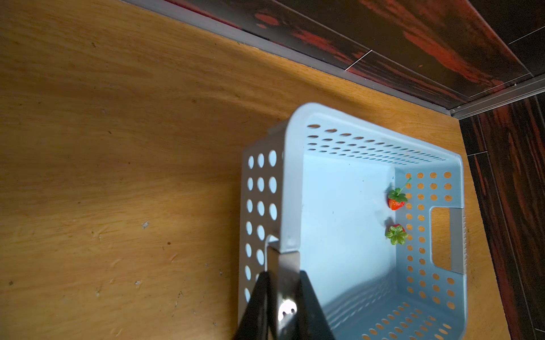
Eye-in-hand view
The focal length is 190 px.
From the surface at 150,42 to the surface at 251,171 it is 0.172 m.
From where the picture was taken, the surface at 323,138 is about 0.158 m away.
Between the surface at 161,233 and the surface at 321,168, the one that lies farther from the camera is the surface at 321,168.
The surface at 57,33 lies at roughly 0.157 m from the camera.
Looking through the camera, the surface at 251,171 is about 0.139 m away.
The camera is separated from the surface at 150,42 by 0.192 m.
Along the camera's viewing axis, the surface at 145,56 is 0.187 m out.
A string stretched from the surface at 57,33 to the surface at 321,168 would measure 0.264 m.
